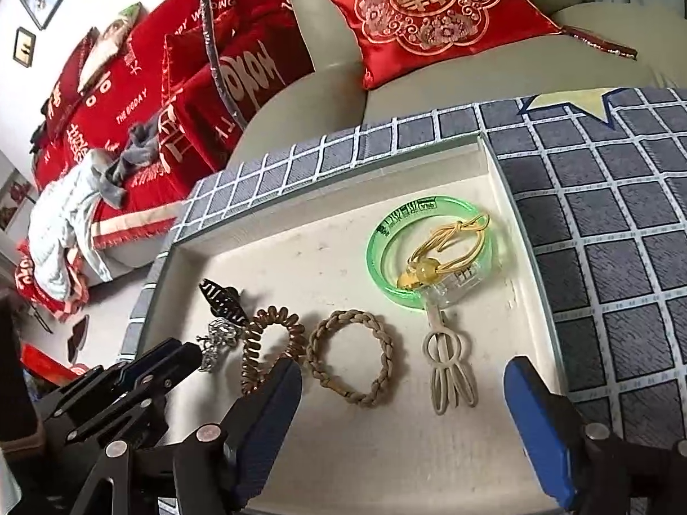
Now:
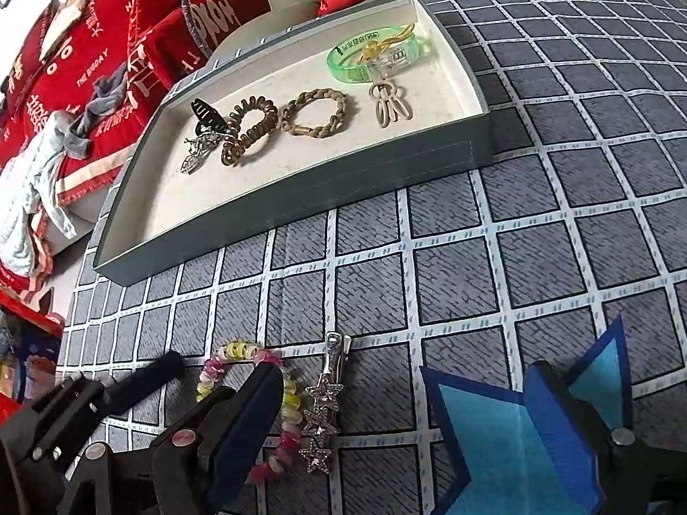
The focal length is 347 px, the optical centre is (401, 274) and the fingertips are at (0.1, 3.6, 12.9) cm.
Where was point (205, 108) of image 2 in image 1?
[218, 292]
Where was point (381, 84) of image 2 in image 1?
[440, 333]
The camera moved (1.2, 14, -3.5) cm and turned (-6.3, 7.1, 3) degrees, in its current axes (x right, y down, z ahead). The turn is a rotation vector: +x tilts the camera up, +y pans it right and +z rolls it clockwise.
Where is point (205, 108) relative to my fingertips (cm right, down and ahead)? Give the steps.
Same point in image 1: (218, 292)
Lens distortion: too large to triangulate
Depth ≈ 23.8 cm
Right of the camera ≈ -16.8 cm
Down from the camera ≈ -14.3 cm
Offset = (right, down, depth) − fingertips = (-16.8, -14.3, 23.8) − (0.1, 3.6, 12.9) = (-16.9, -17.9, 10.9) cm
Would closing now pinch that exact spot? no
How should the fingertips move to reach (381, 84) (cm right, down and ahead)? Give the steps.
Same point in image 1: (440, 333)
Lens distortion: too large to triangulate
Depth ≈ 21.4 cm
Right of the camera ≈ -1.4 cm
Down from the camera ≈ -13.1 cm
Offset = (right, down, depth) − fingertips = (-1.4, -13.1, 21.4) − (0.1, 3.6, 12.9) = (-1.5, -16.7, 8.5) cm
Would closing now pinch that exact spot? no
